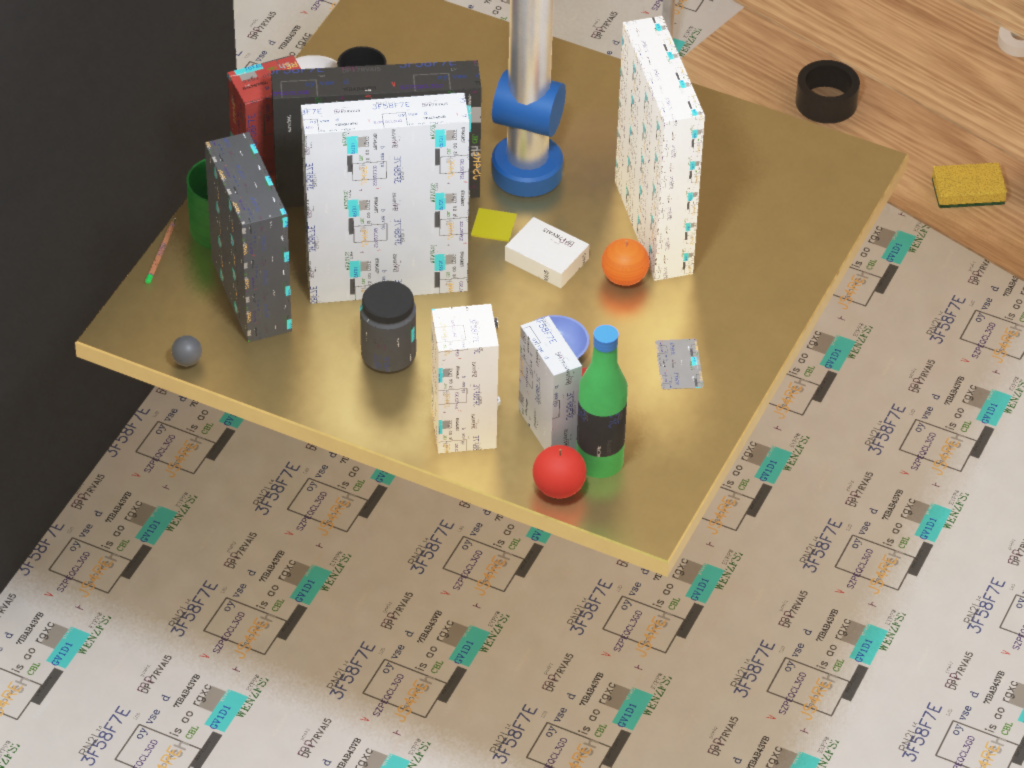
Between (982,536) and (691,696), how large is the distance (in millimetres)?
537

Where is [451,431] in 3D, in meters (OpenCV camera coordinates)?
(-0.076, 0.059, 4.651)

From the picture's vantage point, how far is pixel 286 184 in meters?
4.940

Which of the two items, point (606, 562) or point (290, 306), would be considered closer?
point (290, 306)

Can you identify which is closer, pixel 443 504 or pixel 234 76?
pixel 234 76

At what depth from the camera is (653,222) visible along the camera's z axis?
15.863 feet

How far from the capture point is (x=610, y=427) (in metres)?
4.588

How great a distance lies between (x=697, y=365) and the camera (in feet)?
15.707

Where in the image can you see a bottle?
[602,408]

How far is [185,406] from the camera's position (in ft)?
18.599

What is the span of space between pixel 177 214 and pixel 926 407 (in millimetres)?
1330

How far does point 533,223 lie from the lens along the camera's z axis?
4.919 meters

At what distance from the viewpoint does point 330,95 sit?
483.0 cm

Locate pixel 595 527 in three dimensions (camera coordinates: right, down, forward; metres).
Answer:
(0.103, 0.177, 4.600)

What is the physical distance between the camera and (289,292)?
476.3 centimetres

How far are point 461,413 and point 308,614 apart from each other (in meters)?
0.856

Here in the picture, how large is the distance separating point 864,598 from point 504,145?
3.038ft

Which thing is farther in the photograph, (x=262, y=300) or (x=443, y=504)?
(x=443, y=504)
